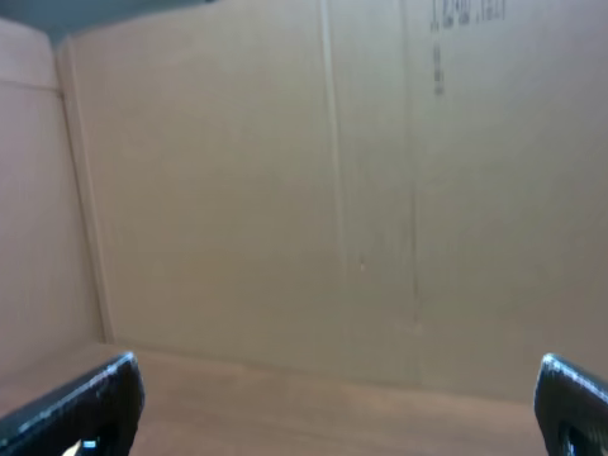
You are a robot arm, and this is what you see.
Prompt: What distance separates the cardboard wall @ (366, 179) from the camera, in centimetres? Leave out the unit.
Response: 72.6

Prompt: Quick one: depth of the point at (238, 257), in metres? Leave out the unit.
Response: 0.890

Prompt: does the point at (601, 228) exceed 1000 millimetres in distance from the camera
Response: No

